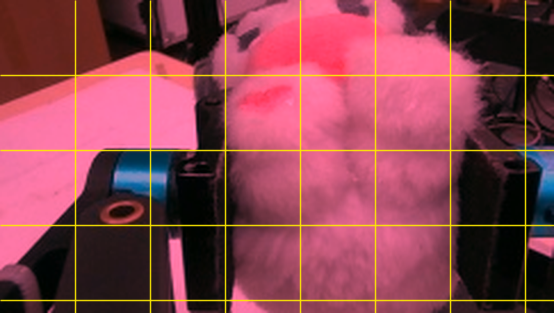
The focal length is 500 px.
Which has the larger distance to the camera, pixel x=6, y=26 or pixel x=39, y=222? Pixel x=6, y=26
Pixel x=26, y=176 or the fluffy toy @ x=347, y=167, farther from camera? Pixel x=26, y=176
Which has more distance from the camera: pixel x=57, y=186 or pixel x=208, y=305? Pixel x=57, y=186
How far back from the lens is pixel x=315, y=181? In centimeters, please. 8.0cm
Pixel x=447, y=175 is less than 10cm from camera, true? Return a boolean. True
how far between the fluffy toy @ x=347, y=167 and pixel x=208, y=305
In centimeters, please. 3.2cm
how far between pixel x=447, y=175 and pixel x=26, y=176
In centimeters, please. 50.3cm
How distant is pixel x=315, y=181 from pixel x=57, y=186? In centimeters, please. 46.1cm
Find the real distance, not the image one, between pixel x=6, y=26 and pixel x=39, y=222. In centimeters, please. 163.1cm
